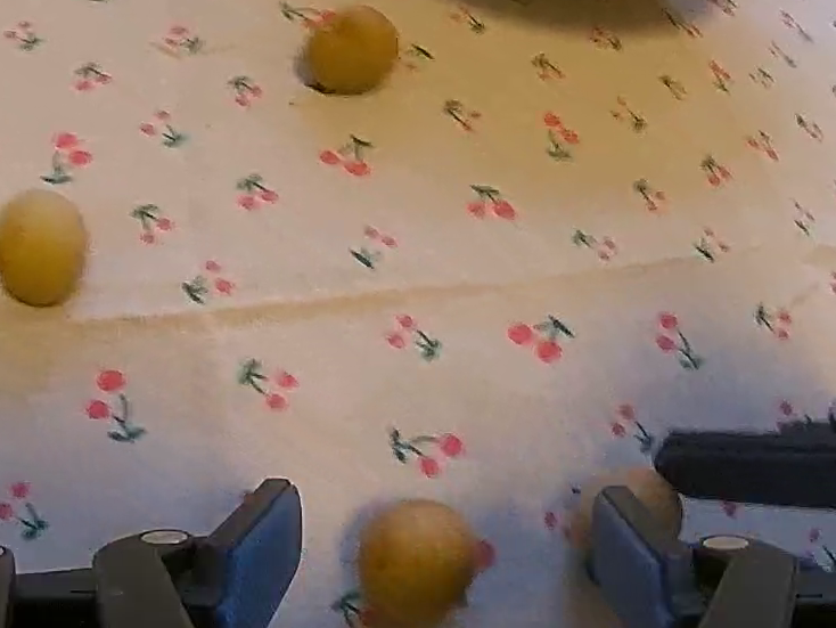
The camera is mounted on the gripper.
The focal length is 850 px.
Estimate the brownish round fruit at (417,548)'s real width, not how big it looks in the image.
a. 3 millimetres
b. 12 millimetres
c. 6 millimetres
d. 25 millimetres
d
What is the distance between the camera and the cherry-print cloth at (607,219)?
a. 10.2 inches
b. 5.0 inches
a
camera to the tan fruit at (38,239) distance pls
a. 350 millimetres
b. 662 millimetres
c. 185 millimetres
c
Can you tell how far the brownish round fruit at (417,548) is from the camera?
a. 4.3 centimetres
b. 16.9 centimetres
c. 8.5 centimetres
b
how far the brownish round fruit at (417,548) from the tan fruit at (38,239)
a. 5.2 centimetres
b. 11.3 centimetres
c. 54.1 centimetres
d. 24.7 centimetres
b
